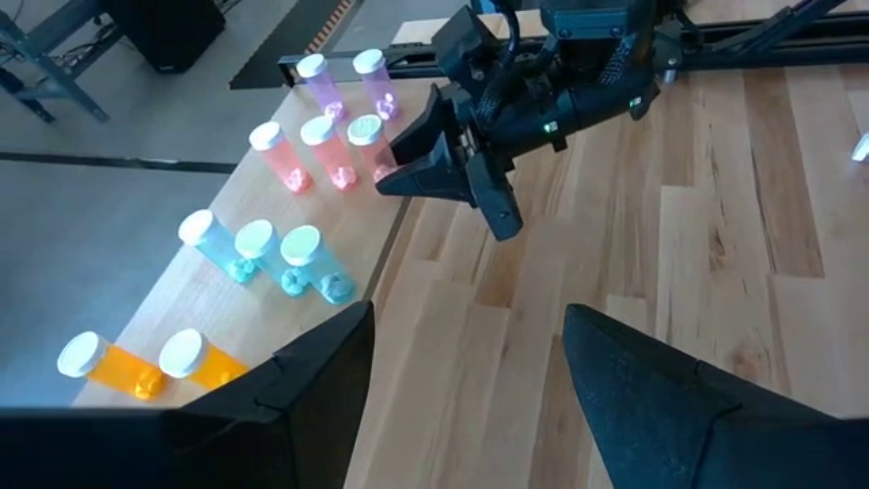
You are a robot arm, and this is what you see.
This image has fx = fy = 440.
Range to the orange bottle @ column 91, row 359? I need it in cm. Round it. 26 centimetres.
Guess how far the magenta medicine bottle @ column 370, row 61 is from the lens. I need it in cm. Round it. 38 centimetres.
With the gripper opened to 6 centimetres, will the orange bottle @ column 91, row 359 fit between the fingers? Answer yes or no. Yes.
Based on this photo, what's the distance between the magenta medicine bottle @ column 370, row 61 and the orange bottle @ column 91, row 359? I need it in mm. 294 millimetres.
